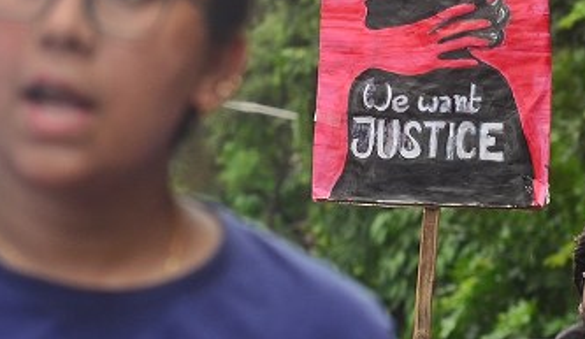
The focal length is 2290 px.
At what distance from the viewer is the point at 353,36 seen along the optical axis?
162 inches

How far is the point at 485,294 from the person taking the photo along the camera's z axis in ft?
52.0

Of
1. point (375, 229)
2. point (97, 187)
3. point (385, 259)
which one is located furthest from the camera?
point (385, 259)

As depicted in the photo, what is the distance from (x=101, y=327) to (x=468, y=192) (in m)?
2.19

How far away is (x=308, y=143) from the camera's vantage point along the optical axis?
15723mm

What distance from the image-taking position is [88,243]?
252cm

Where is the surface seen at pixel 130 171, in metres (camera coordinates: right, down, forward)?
(-0.18, 0.00, 2.51)

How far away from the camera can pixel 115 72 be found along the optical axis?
8.05 ft

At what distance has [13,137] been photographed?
8.17 ft

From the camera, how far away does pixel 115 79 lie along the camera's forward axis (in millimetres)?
2457

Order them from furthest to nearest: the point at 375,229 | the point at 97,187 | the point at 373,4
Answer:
the point at 375,229 → the point at 373,4 → the point at 97,187

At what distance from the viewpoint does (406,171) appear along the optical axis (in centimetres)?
446

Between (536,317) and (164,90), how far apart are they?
45.6 ft

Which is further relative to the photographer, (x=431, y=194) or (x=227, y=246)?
(x=431, y=194)

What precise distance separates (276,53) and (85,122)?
12.9 meters

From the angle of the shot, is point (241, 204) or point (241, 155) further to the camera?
point (241, 204)

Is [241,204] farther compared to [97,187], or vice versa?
[241,204]

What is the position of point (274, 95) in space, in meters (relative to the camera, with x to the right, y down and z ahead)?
(-0.14, -0.58, 18.10)

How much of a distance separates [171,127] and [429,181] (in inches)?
83.4

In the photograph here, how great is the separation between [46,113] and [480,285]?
517 inches

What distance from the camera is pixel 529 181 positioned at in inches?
183

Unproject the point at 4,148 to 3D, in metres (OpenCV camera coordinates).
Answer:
(-0.31, -0.02, 2.50)

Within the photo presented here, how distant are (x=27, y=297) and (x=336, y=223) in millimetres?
13491
